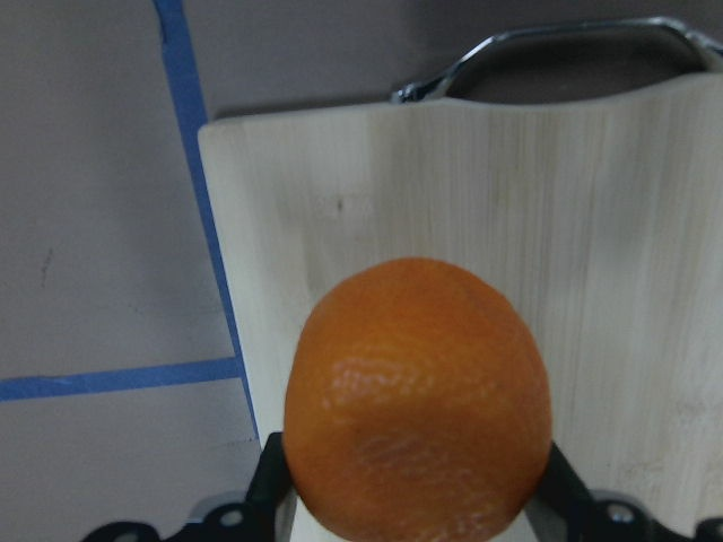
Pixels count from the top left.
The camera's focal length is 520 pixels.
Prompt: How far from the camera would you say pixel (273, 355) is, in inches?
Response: About 8.7 inches

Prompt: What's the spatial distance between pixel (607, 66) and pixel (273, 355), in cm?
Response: About 17.1 centimetres

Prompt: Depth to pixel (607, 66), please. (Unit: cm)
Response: About 18.8 centimetres

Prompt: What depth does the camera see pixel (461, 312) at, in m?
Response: About 0.118 metres

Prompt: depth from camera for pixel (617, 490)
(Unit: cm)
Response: About 24.1 centimetres

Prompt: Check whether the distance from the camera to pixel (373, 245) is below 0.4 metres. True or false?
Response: True

